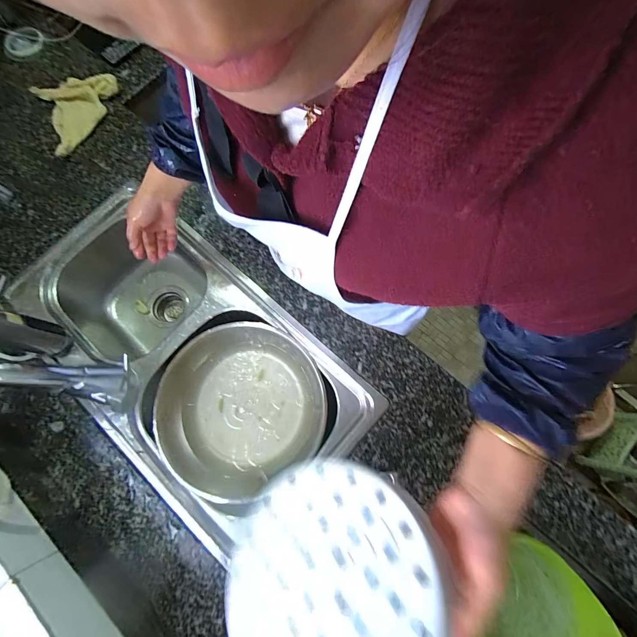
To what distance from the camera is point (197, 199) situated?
26.46 inches

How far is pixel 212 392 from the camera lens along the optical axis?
65.3 centimetres

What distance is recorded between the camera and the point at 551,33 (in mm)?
110

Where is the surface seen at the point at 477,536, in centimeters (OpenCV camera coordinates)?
(14.2, 19.4, 29.1)

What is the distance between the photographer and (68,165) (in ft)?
2.261

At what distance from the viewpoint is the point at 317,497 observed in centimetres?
35.6

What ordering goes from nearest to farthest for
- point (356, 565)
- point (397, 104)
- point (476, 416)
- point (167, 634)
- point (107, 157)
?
point (397, 104), point (356, 565), point (476, 416), point (167, 634), point (107, 157)

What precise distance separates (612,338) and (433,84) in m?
0.293

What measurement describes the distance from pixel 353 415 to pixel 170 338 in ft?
1.202

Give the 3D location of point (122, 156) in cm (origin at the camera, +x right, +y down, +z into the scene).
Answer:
(-42.0, -34.8, 69.9)

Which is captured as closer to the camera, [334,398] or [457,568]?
[457,568]

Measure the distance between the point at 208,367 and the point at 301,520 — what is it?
1.286 ft

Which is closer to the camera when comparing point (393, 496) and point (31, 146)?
point (393, 496)

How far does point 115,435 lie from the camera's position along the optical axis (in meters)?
0.564

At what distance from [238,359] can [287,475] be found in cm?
33.1

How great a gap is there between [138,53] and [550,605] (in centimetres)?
130.4

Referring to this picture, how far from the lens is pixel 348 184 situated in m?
0.193

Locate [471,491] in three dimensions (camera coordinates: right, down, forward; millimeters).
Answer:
(147, 165, 312)

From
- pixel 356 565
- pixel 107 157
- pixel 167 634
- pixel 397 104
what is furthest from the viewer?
pixel 107 157

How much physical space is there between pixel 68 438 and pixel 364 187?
2.142ft

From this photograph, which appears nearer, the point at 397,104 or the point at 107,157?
the point at 397,104

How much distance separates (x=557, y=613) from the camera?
457mm

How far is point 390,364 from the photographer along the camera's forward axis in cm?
58.1
